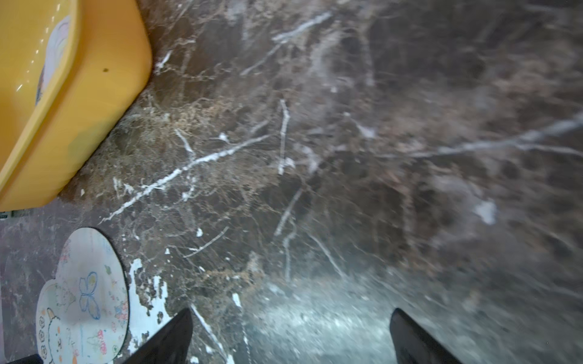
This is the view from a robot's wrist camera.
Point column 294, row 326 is 0 millimeters above the countertop.
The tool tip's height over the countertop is 61 millimeters.
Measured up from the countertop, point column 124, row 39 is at 37 millimeters.
